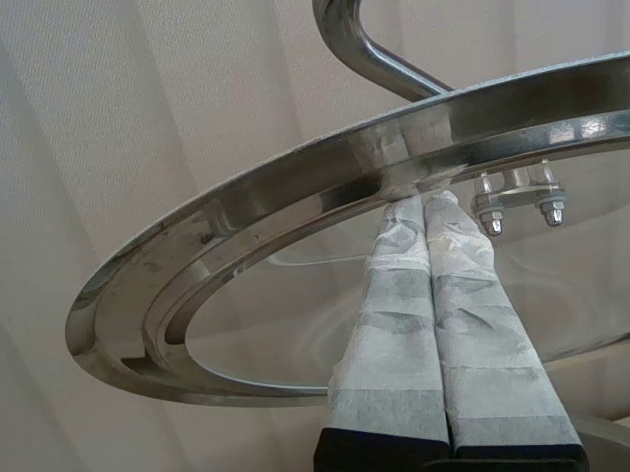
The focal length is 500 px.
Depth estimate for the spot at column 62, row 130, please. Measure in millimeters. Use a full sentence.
Measured from the camera, the spot at column 62, row 130 is 310 mm away.
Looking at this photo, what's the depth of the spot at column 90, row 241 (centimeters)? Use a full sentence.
The distance from the camera to the spot at column 90, row 241 is 33.9 cm.
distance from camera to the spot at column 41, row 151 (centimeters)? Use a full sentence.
The depth of the spot at column 41, row 151 is 31.4 cm.
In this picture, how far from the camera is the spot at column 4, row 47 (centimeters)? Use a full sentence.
From the viewpoint of this photo, the spot at column 4, row 47 is 29.1 cm away.
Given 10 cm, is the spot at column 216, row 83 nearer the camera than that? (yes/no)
no
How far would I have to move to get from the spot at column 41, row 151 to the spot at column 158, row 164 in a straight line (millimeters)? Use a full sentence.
The direct distance between the spot at column 41, row 151 and the spot at column 158, row 164 works out to 64 mm.
